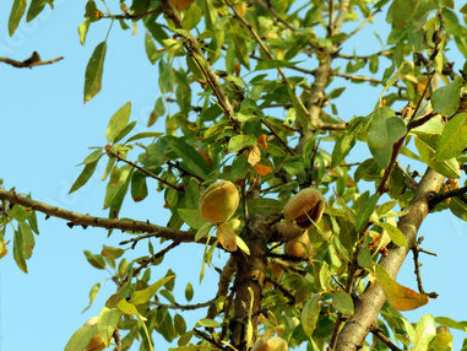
Q: Jaw opening for the yellowing leaf near (400, 292)?
A: 1.8 cm
Q: How far is the yellowing leaf near (400, 292) from me, looking through this camera?
A: 74.2 cm
